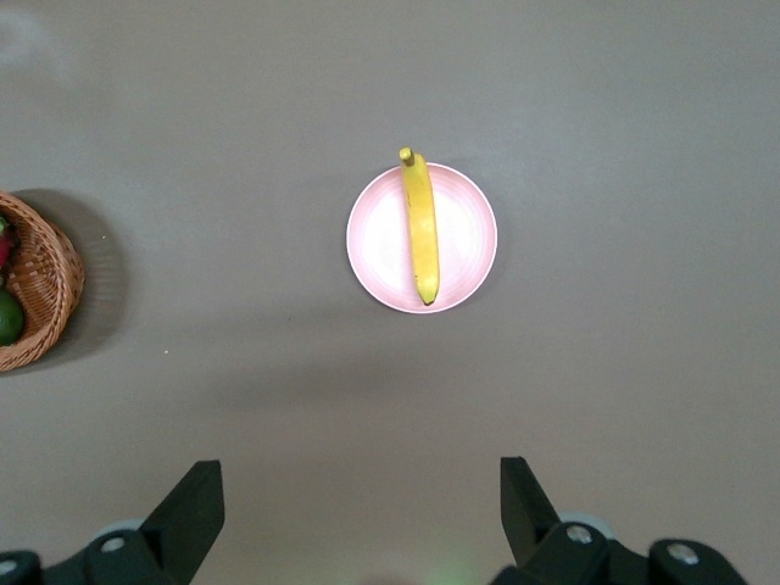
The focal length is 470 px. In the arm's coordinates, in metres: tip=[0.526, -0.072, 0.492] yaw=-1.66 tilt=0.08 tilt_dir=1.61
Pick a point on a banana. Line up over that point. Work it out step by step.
Banana: at (421, 226)
Going straight down, the gripper lands at: (409, 294)
Error right in the picture ~ 0.016 m
Error up in the picture ~ 0.090 m
Picture right, in the arm's axes = (cos(yaw), sin(yaw)) = (cos(-1.66), sin(-1.66)) = (-0.089, -0.996)
Picture up, in the arm's axes = (-sin(yaw), cos(yaw)) = (0.996, -0.089)
Move = error right * picture right + error up * picture up = 0.016 * (-0.089, -0.996) + 0.090 * (0.996, -0.089) = (0.088, -0.024) m
Goal = tip + move = (0.526, -0.072) + (0.088, -0.024) = (0.614, -0.096) m
Distance to move = sqrt(0.088**2 + (-0.024)**2) = 0.091 m
Lined up before the move (within 0.02 m)? 0.091 >= 0.02, so no
